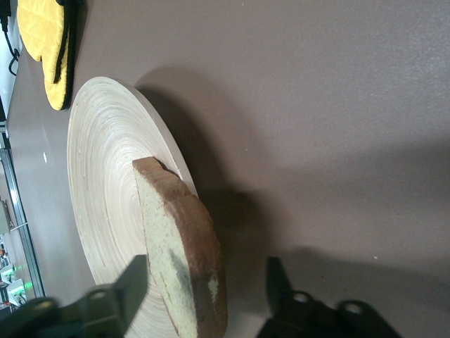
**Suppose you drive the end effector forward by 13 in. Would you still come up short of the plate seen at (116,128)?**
no

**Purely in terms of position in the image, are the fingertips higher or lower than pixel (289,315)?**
higher

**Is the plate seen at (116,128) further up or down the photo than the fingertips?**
up

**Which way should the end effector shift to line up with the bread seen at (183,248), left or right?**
left

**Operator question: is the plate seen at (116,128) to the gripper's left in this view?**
yes

